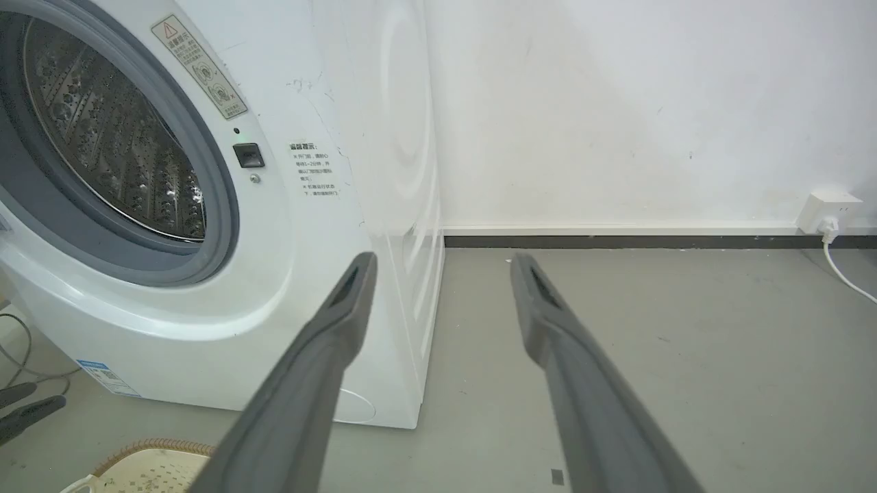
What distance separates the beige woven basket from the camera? 436 millimetres
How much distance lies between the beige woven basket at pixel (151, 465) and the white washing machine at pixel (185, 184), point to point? 486 millimetres
